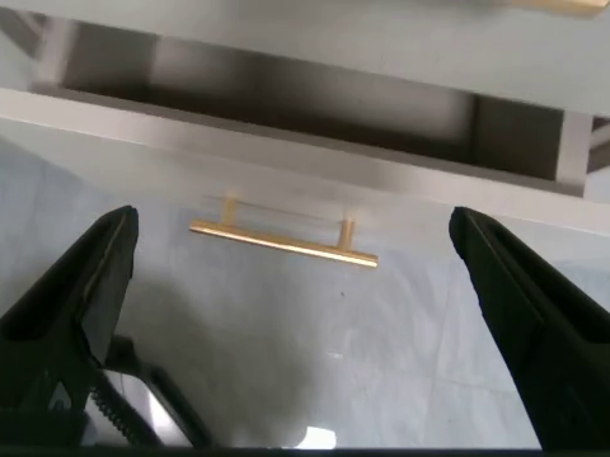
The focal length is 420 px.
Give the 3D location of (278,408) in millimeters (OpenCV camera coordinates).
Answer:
(-47, 318, 731)

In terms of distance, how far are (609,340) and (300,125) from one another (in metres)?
0.332

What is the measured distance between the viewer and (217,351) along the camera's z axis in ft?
2.370

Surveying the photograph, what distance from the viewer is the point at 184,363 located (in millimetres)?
720

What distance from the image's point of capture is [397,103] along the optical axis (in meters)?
0.387

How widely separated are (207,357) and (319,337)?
0.201 metres

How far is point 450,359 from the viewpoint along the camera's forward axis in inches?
29.21

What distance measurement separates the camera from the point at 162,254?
2.358 feet

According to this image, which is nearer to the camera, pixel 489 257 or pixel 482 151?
pixel 489 257

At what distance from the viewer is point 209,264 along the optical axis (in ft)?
2.342

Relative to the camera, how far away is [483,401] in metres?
0.751

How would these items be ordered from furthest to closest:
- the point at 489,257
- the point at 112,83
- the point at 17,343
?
the point at 112,83 → the point at 489,257 → the point at 17,343

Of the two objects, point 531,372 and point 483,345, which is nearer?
point 531,372

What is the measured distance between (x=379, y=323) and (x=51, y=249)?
0.608 m

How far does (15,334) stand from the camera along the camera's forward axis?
0.242 feet

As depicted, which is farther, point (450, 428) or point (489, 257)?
point (450, 428)

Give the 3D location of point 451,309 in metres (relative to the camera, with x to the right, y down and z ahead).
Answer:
(0.250, 0.139, 0.738)

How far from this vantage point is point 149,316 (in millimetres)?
718

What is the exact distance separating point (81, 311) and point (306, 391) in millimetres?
702

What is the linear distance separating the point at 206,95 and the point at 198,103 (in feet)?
0.034

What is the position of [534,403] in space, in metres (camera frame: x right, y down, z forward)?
(0.049, 0.037, 0.093)

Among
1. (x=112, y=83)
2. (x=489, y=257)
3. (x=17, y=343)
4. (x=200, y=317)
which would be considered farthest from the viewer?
(x=200, y=317)

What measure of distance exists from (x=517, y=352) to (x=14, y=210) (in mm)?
866
